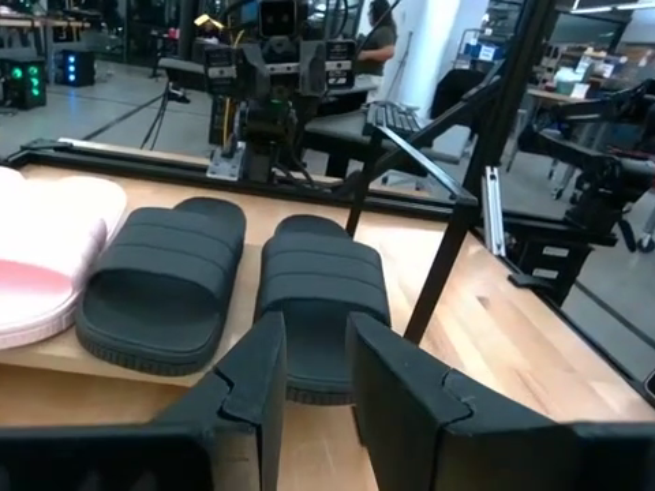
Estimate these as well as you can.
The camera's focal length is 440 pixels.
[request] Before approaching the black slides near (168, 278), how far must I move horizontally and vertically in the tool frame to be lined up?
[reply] You'd move 7.6 cm to the left and 5.5 cm down.
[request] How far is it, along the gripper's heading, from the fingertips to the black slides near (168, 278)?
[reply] Close to 15.5 cm.
